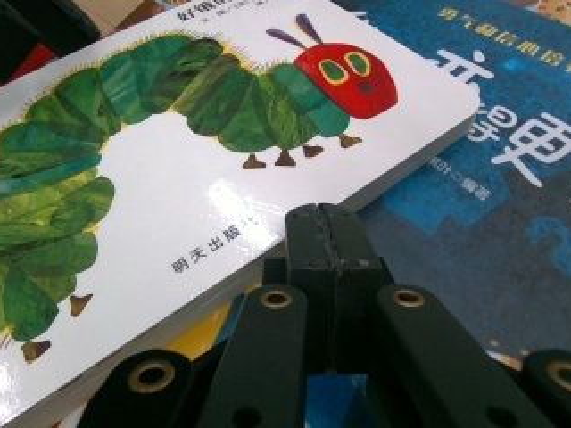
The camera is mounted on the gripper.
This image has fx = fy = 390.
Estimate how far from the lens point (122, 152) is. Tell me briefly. Roughly 11.7 cm.
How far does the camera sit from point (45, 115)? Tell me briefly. It's about 13.7 cm away.
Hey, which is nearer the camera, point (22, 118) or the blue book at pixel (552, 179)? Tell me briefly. The blue book at pixel (552, 179), I think.
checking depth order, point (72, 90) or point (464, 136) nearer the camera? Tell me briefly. Point (464, 136).
